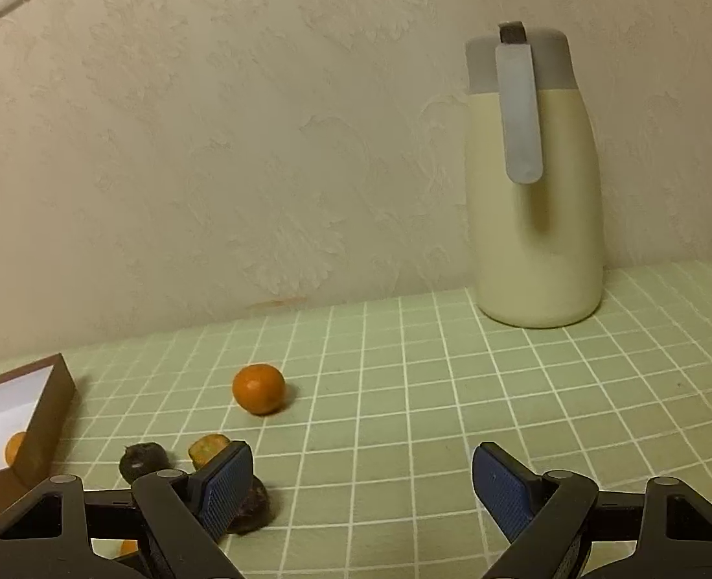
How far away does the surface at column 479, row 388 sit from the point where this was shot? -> 36.3 cm.
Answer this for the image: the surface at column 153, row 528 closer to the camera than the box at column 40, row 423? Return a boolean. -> True
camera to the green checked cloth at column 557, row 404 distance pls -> 32.6 cm.
